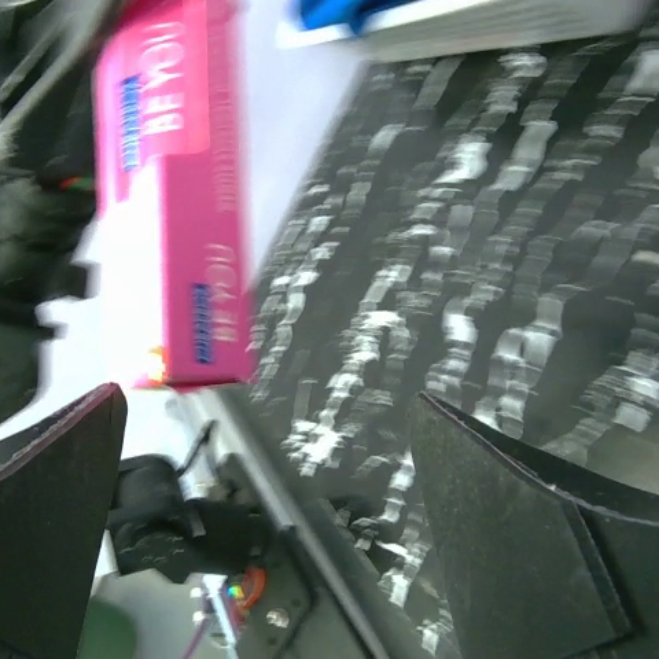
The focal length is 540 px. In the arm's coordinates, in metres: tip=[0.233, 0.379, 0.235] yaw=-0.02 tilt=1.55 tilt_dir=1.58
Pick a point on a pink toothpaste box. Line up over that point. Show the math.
Pink toothpaste box: at (168, 74)
Spot straight below the gripper: (645, 539)
Error right in the image ~ 0.025 m (as if seen from straight overhead; perspective puts the point's pixel left of the landing spot)
Error up in the image ~ 0.087 m
Image right, in the arm's axes = (cos(yaw), sin(yaw)) = (cos(-0.02), sin(-0.02)) = (1.000, -0.020)
Image up, in the arm's axes = (-sin(yaw), cos(yaw)) = (0.020, 1.000)
Move = error right * image right + error up * image up = 0.025 * (1.000, -0.020) + 0.087 * (0.020, 1.000) = (0.027, 0.086) m
Goal = tip + move = (0.233, 0.379) + (0.027, 0.086) = (0.260, 0.465) m
Length of the move = sqrt(0.027**2 + 0.086**2) = 0.090 m
Already lined up (within 0.02 m)? 0.090 >= 0.02, so no
